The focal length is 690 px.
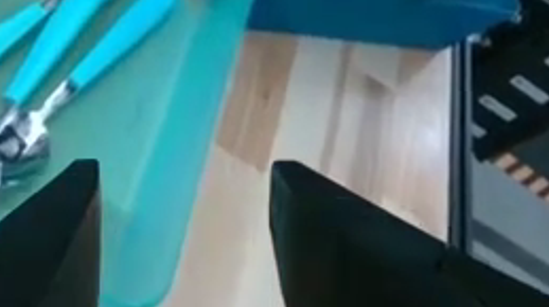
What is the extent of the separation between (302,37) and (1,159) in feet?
0.88

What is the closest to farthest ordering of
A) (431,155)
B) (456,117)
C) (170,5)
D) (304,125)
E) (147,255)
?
(147,255), (170,5), (304,125), (431,155), (456,117)

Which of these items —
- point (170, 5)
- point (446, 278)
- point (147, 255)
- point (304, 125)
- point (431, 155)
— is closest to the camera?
point (446, 278)

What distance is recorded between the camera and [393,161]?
50.6 cm

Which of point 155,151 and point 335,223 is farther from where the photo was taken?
point 155,151

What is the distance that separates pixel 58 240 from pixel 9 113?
0.27 metres

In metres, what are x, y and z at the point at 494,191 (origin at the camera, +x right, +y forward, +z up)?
(0.620, 2.201, -0.102)

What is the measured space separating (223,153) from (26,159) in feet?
0.43

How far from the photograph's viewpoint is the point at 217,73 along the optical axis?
365 millimetres

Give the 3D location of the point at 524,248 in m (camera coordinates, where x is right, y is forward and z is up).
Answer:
(0.677, 2.150, -0.257)

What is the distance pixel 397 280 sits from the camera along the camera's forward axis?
2.89 inches

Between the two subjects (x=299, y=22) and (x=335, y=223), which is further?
(x=299, y=22)

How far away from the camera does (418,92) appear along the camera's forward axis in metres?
0.57

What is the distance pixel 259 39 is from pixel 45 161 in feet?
0.66

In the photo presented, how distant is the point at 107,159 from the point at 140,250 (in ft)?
0.21

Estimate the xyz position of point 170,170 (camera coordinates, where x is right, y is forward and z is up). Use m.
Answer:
(-0.051, 0.338, -0.009)

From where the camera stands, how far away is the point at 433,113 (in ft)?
1.85

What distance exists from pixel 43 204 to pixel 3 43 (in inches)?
11.12

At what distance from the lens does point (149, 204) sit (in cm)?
34.1

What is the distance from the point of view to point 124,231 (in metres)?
0.34

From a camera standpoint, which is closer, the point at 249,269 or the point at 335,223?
the point at 335,223

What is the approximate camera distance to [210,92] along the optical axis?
0.36m

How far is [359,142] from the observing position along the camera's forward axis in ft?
1.62
